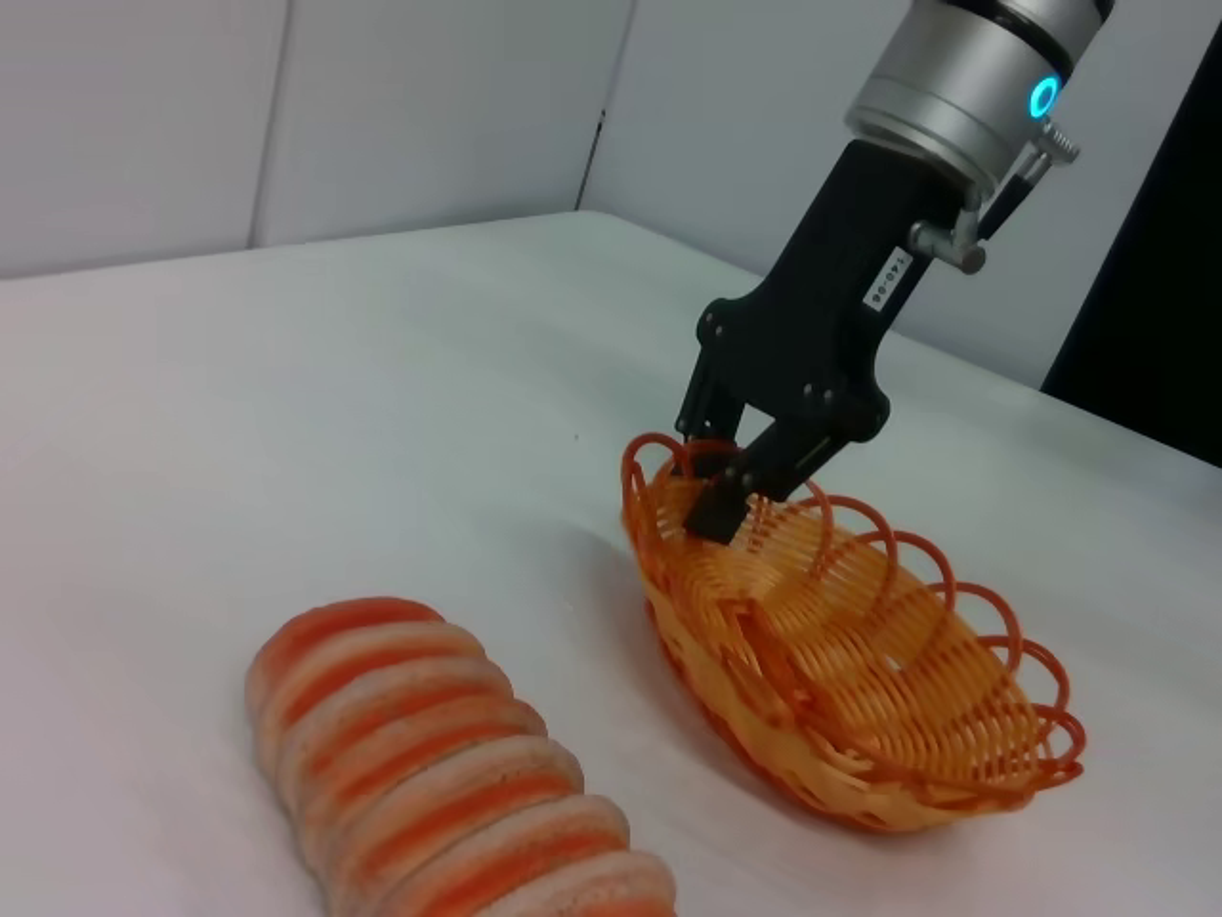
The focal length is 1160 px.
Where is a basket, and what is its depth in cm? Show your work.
Location: (860, 650)
Endpoints: (621, 482), (1026, 801)
Size in the image = √((1026 − 621)² + (801 − 482)²) = 516 px
Actual size ≈ 16.0 cm
Depth = focal length × actual size / size in the image = 1160 × 16.0 / 516 = 36.0 cm
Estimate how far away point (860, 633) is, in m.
0.397
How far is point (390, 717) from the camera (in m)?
0.253
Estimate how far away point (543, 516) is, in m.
0.437
